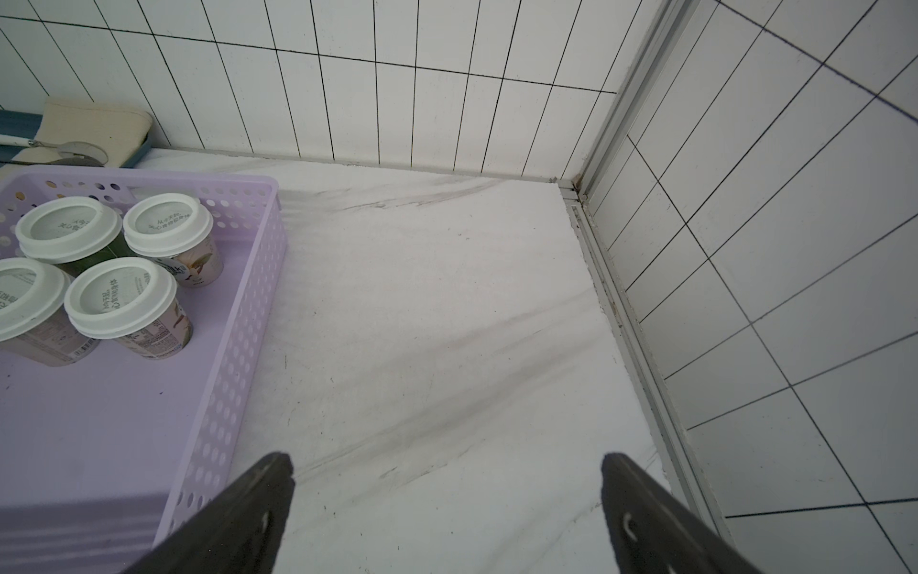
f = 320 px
**Is the lilac basket at column 98, row 422 sitting left or right of the fingertips?**
I'd say left.

**How far does the arm still need to advance before the fingertips are even with the lilac basket at column 98, row 422? No need to be exact.**
Approximately 5 inches.

